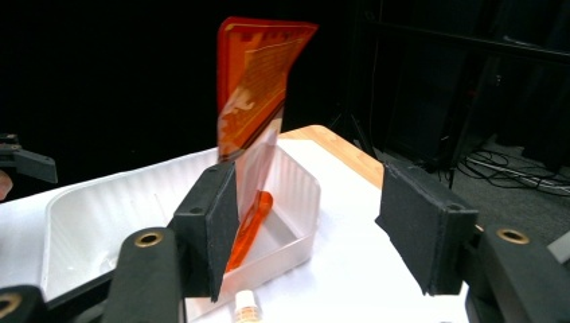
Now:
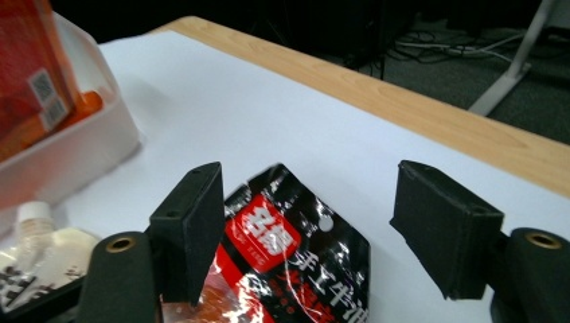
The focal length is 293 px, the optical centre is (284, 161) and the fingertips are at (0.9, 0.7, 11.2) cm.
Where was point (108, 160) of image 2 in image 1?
[287, 265]
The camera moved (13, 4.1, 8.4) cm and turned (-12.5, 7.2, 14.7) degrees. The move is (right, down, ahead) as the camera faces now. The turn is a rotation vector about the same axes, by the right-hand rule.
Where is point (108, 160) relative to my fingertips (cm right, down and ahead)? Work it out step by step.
Match in image 1: (287, 265)
Lens distortion: small
Corrected for the turn = (287, 265) rotated by (12.5, -7.2, -14.7) degrees = (268, 199)
Shift in x = 268 - 108 = 160 px
Pixels from centre = 268 - 284 = -16 px
Depth = (focal length * move right - pixels from centre * move ahead) / shift = (293 * 13 - (-16) * 8.4) / 160 = (3809 - (-134.4)) / 160 = 3943.4 / 160 = 24.6 cm
Right of the camera = (x - centre x) * depth / focal length = (108 - 284) * 24.6 / 293 = -14.8 cm
Down from the camera = (y - centre y) * depth / focal length = (160 - 161) * 24.6 / 293 = -0.1 cm
Offset = (right, down, depth) - fingertips = (-14.8, -0.1, 24.6) - (0.9, 0.7, 11.2) = (-15.7, -0.8, 13.4) cm
Between the fingers? no
